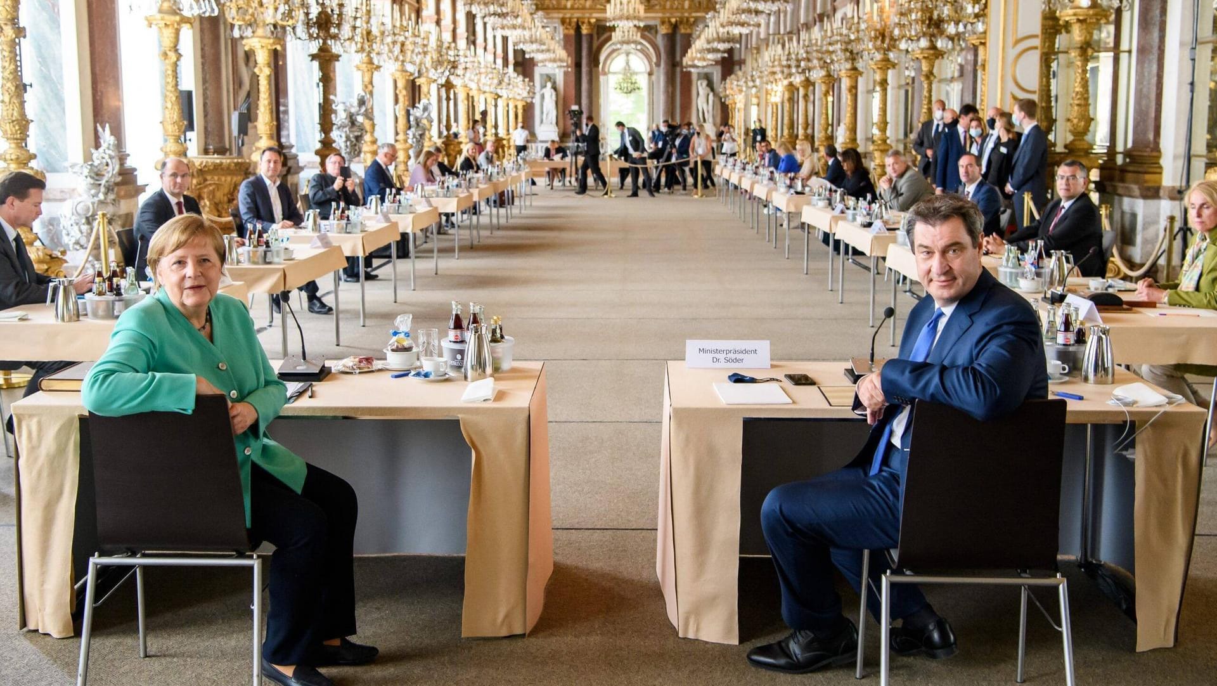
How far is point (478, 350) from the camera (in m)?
3.64
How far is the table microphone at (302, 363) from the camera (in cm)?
370.9
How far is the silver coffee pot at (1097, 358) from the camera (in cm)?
361.5
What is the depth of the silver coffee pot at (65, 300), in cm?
478.9
